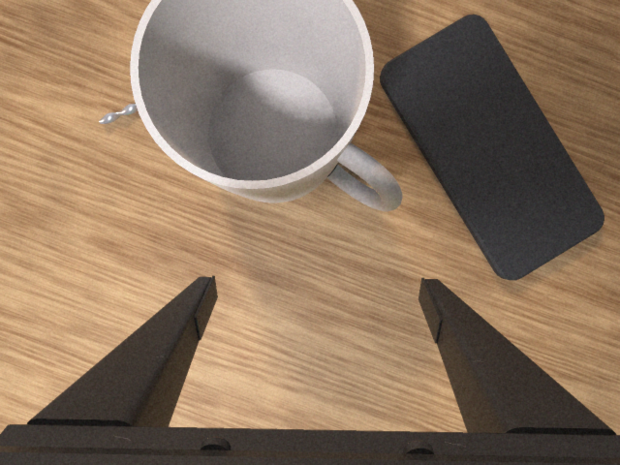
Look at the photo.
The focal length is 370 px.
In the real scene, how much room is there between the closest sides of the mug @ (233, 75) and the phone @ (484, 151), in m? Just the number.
0.032
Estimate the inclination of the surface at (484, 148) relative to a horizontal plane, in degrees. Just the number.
0
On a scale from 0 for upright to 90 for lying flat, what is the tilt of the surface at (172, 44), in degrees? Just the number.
1
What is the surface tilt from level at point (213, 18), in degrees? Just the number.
88
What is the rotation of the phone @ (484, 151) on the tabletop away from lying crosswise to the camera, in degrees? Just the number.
59
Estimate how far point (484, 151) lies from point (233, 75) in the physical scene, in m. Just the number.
0.164
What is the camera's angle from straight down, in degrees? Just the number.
1
